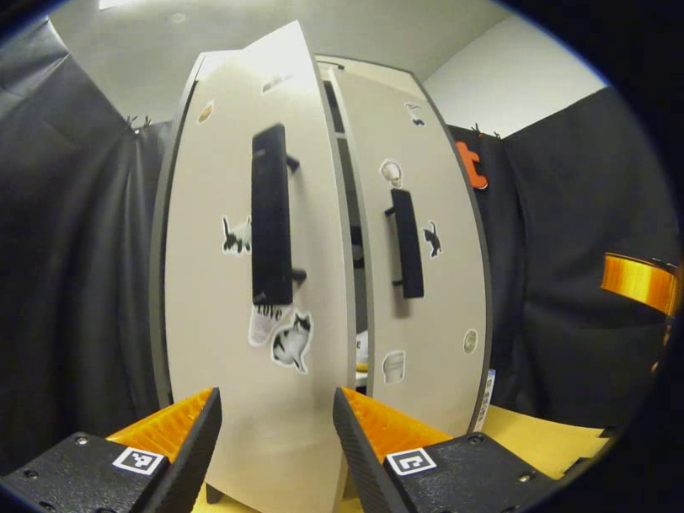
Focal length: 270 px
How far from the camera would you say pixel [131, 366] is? Its depth is about 25in.
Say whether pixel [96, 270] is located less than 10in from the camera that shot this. No.
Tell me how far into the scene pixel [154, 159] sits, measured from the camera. Somewhere near 33in.
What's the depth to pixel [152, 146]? Estimated at 33in.
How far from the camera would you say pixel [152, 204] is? Estimated at 31in.
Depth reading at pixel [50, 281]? The depth is 14in.
